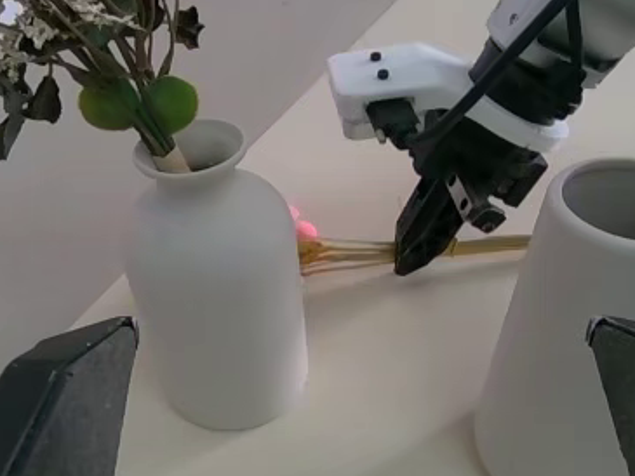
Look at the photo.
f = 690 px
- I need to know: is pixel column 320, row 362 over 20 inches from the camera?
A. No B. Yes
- A.
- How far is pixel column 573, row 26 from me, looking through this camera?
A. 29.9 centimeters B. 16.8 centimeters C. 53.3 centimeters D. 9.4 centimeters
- A.
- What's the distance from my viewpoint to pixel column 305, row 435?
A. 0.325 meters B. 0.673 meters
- A.
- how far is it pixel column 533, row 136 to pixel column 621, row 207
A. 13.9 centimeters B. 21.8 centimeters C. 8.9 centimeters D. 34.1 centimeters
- C.
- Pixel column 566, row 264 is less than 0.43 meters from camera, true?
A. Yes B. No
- A.
